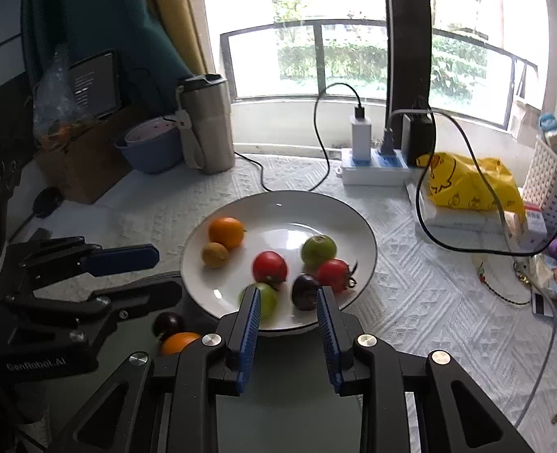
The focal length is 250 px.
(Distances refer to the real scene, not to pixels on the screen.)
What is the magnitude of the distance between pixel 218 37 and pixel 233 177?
183.1 cm

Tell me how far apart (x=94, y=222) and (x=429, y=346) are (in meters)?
0.480

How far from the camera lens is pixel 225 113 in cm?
35.3

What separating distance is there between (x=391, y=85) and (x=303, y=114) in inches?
58.25

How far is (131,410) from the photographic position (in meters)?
0.044

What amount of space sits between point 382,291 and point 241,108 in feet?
6.307

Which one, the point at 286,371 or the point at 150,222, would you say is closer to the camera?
the point at 286,371

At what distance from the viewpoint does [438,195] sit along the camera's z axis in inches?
9.02

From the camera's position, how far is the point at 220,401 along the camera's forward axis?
14.2cm

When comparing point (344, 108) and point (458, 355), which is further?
point (344, 108)

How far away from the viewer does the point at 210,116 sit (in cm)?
33.9

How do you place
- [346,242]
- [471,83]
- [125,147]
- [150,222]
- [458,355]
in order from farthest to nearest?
[471,83] → [125,147] → [150,222] → [346,242] → [458,355]

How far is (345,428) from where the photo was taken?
4.60 inches

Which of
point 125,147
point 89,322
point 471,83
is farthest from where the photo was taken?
point 471,83

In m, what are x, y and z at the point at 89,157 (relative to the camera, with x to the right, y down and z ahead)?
(-0.358, -0.131, 0.355)

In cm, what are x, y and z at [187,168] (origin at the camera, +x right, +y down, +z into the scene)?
(-17.2, -10.8, 43.4)

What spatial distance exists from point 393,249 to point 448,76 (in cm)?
182.7

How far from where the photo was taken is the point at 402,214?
0.270 meters

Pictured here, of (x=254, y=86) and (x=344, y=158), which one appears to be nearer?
(x=344, y=158)

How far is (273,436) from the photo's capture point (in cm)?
11.9

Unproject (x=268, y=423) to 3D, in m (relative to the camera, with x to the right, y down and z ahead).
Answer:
(-0.008, 0.131, 0.127)

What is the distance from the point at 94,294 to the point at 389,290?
0.218 meters

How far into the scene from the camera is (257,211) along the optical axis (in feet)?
0.921
